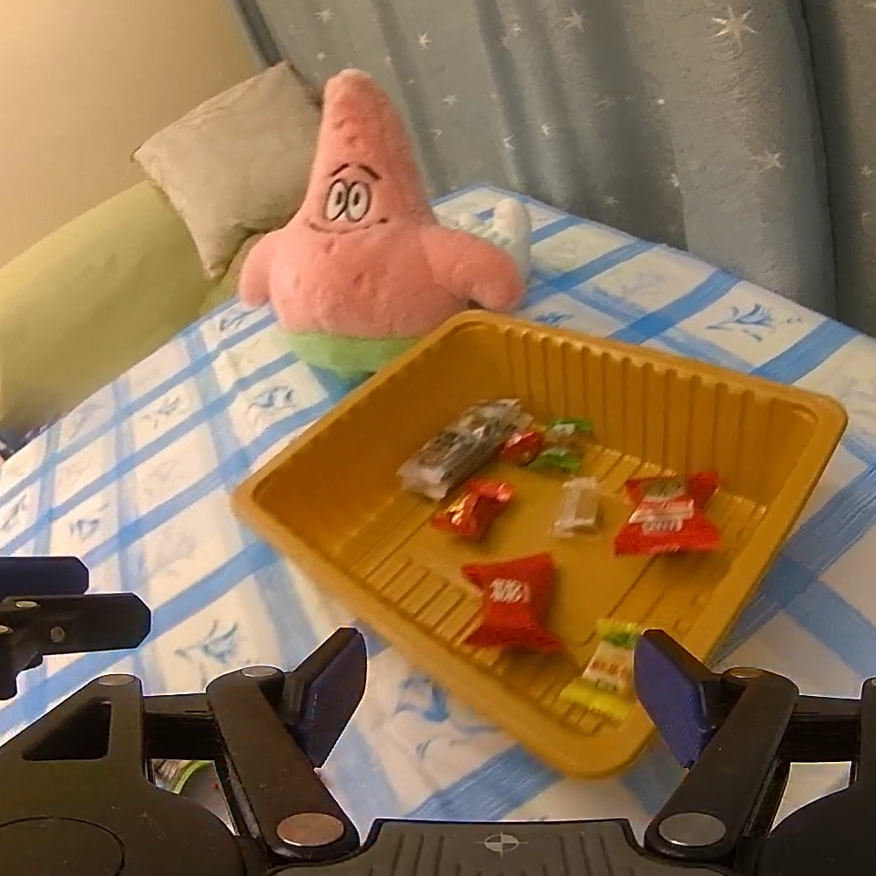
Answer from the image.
<question>How far does the grey bar at (460, 449) lie from the point of view of this shot in meters?</question>
<answer>Its depth is about 0.400 metres.</answer>
<question>Between the yellow-green candy at (602, 668) and the pink starfish plush at (368, 258), which is nearer the lens?</question>
<answer>That would be the yellow-green candy.</answer>
<question>what's the real distance the yellow-green candy at (602, 668) to the grey bar at (460, 449)
[meters]</question>
<answer>That's roughly 0.172 metres.</answer>
<question>Please tell me how long the grey bar at (460, 449) is. [meters]</question>
<answer>Approximately 0.090 metres.</answer>
